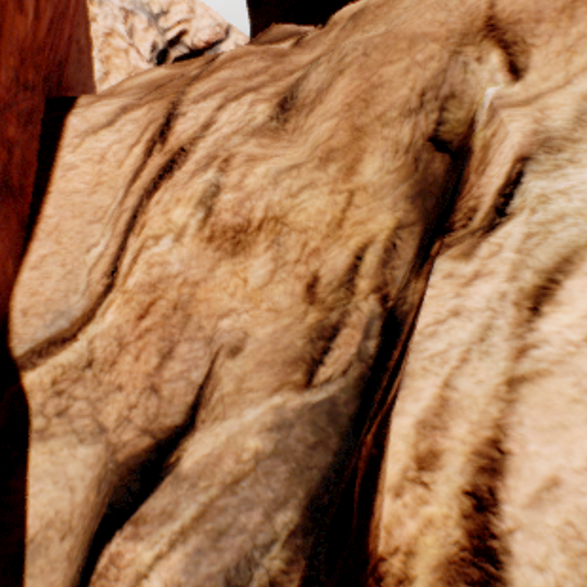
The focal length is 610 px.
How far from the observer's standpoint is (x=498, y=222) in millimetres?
3516

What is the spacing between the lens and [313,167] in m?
4.87

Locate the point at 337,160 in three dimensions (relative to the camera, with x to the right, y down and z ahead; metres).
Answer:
(0.36, -1.09, 4.81)

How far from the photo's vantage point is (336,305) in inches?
181

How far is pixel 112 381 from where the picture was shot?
4.85 meters

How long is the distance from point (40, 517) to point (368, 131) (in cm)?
365

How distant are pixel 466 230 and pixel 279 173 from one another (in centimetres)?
172

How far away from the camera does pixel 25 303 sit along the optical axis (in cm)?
517

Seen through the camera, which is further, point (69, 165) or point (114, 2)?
point (114, 2)

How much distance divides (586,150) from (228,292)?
272 cm

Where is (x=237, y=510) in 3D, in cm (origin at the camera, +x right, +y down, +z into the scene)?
(-35, 125, 395)

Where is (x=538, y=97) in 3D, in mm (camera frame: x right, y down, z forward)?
(1741, -1408, 4260)

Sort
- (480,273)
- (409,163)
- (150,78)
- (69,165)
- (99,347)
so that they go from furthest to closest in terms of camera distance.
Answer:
(150,78), (69,165), (99,347), (409,163), (480,273)

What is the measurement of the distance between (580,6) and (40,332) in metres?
5.10

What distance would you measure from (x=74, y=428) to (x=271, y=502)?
163 cm

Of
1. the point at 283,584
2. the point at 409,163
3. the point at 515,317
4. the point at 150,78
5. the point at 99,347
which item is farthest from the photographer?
the point at 150,78

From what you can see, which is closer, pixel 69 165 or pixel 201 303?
pixel 201 303

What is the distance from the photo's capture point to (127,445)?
180 inches

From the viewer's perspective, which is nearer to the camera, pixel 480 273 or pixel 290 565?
pixel 480 273

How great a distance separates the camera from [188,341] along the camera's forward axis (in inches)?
190

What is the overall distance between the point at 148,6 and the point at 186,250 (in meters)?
38.2

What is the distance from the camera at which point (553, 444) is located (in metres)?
2.41

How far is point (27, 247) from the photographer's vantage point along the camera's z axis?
5.34 m
